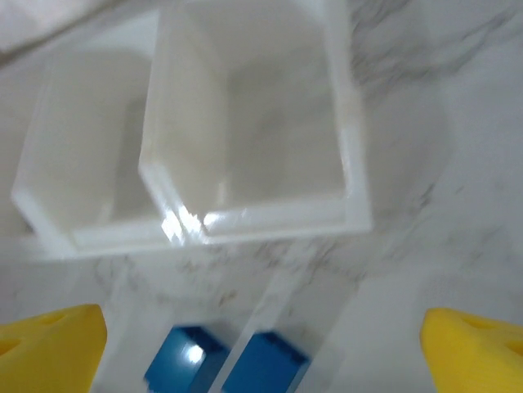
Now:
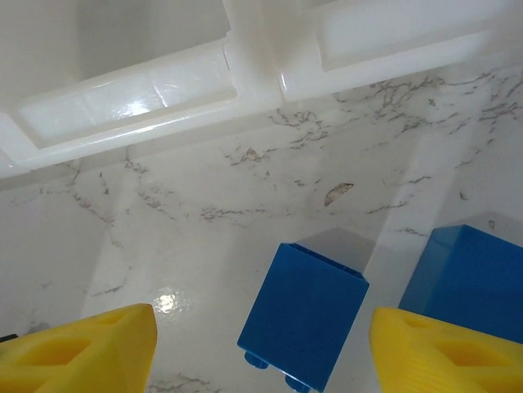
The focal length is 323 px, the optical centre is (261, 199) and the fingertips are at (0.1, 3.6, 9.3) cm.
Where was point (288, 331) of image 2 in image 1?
[168, 374]
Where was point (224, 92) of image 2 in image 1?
[164, 238]
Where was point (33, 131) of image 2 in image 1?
[76, 243]
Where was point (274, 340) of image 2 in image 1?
[160, 378]
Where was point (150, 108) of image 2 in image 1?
[135, 238]
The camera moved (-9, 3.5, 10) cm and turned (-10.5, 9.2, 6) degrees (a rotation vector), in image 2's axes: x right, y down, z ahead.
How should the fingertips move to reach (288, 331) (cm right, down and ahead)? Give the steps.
Match in image 1: (168, 374)
Lens distortion: small
With the camera's turn undone = (168, 374) rotated by (10.5, -9.2, -6) degrees = (135, 322)
Disparity in x = 135 - 288 = -153 px
Pixels from centre = 135 - 261 = -126 px
Depth = (focal length * move right - pixels from centre * move ahead) / disparity = (323 * (-9) - (-126) * 10) / (-153) = (-2907 - (-1260)) / (-153) = -1647 / (-153) = 10.8 cm
Right of the camera = (x - centre x) * depth / focal length = (288 - 261) * 10.8 / 323 = 0.9 cm
Down from the camera = (y - centre y) * depth / focal length = (331 - 199) * 10.8 / 323 = 4.4 cm
Offset = (right, down, depth) - fingertips = (0.9, 4.4, 10.8) - (0.1, 3.6, 9.3) = (0.8, 0.8, 1.5) cm
Between the fingers? maybe
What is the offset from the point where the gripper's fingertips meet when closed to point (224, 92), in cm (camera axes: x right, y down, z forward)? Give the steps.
Match in image 1: (164, 238)
Lens distortion: small
With the camera's turn undone = (164, 238) rotated by (10.5, -9.2, -6) degrees = (107, 192)
Disparity in x = 107 - 224 = -117 px
Pixels from centre = 107 - 261 = -154 px
Depth = (focal length * move right - pixels from centre * move ahead) / disparity = (323 * (-9) - (-154) * 10) / (-117) = (-2907 - (-1540)) / (-117) = -1367 / (-117) = 11.7 cm
Right of the camera = (x - centre x) * depth / focal length = (224 - 261) * 11.7 / 323 = -1.3 cm
Down from the camera = (y - centre y) * depth / focal length = (92 - 199) * 11.7 / 323 = -3.9 cm
Offset = (right, down, depth) - fingertips = (-1.3, -3.9, 11.7) - (0.1, 3.6, 9.3) = (-1.4, -7.5, 2.4) cm
Between the fingers? no
